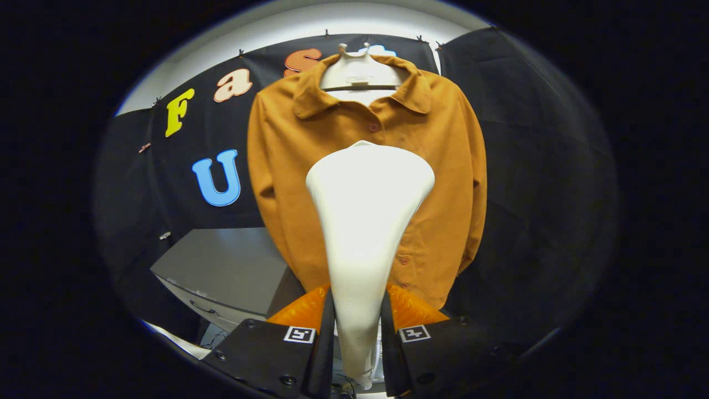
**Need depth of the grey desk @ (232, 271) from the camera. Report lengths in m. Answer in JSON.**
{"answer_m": 0.30}

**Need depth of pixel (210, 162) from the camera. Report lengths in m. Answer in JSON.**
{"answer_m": 0.67}

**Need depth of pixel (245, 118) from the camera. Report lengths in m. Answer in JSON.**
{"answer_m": 0.63}

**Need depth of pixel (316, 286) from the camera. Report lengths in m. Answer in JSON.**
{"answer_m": 0.34}

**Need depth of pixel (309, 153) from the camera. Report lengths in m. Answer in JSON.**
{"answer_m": 0.26}

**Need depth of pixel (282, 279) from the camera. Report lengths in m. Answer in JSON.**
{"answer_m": 0.30}

